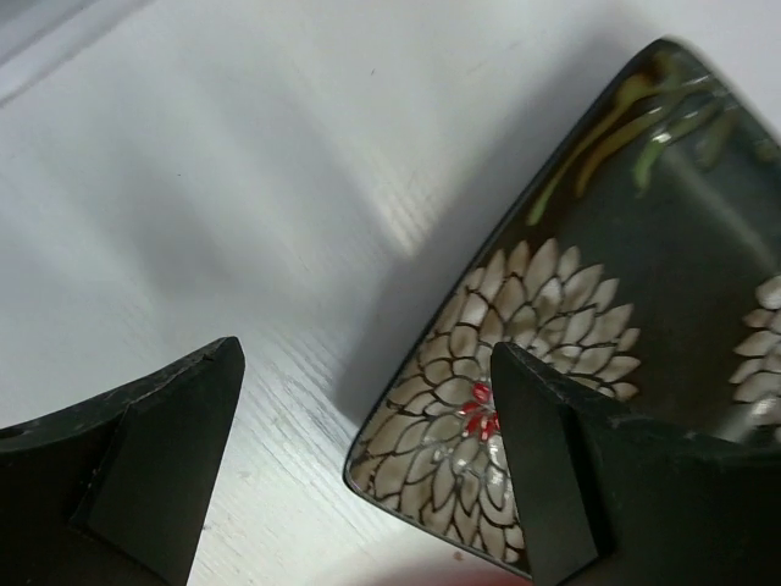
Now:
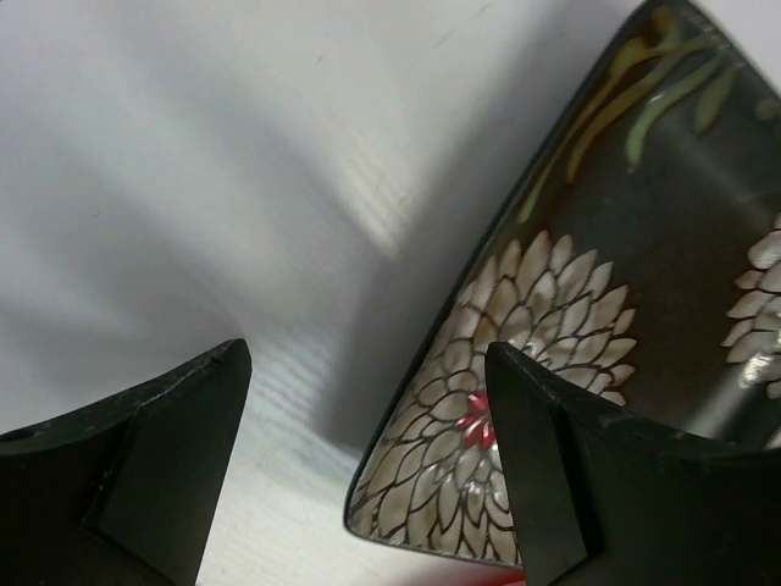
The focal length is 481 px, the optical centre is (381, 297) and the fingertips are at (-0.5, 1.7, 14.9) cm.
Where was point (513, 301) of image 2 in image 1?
[520, 300]
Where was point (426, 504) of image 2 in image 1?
[422, 481]
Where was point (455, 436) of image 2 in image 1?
[456, 422]
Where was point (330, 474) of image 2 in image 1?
[337, 440]
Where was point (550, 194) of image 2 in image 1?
[558, 204]
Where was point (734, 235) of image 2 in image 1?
[741, 270]
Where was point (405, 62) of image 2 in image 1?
[444, 83]
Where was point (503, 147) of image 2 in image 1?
[523, 161]
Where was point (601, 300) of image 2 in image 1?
[605, 315]
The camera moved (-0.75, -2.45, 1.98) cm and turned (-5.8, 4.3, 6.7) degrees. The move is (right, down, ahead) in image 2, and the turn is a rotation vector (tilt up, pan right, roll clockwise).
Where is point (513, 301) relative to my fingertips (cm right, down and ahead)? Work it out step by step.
Match in image 1: (520, 300)
Lens distortion: small
With the camera's turn undone = (520, 300) rotated by (5.8, -4.3, -6.7) degrees = (479, 238)
Disparity in y = 238 - 301 = -63 px
Pixels from centre = 238 - 297 = -59 px
Depth = (focal length * move down - pixels from centre * move ahead) / disparity = (481 * (-2.45) - (-59) * 1.98) / (-63) = (-1178.45 - (-116.82)) / (-63) = -1061.63 / (-63) = 16.9 cm
Right of the camera = (x - centre x) * depth / focal length = (513 - 381) * 16.9 / 481 = 4.6 cm
Down from the camera = (y - centre y) * depth / focal length = (301 - 297) * 16.9 / 481 = 0.1 cm
From the fingertips = (right, down, depth) - fingertips = (4.6, 0.1, 16.9) - (-0.5, 1.7, 14.9) = (5.1, -1.6, 2.0) cm
Would the fingertips close on that exact spot? no
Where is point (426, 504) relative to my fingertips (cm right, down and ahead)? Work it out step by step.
Match in image 1: (422, 481)
Lens distortion: small
With the camera's turn undone = (422, 481) rotated by (5.8, -4.3, -6.7) degrees = (403, 423)
Disparity in y = 423 - 504 = -81 px
Pixels from centre = 423 - 297 = 126 px
Depth = (focal length * move down - pixels from centre * move ahead) / disparity = (481 * (-2.45) - 126 * 1.98) / (-81) = (-1178.45 - 249.48) / (-81) = -1427.93 / (-81) = 17.6 cm
Right of the camera = (x - centre x) * depth / focal length = (426 - 381) * 17.6 / 481 = 1.6 cm
Down from the camera = (y - centre y) * depth / focal length = (504 - 297) * 17.6 / 481 = 7.6 cm
From the fingertips = (right, down, depth) - fingertips = (1.6, 7.6, 17.6) - (-0.5, 1.7, 14.9) = (2.1, 5.9, 2.7) cm
Would the fingertips close on that exact spot? no
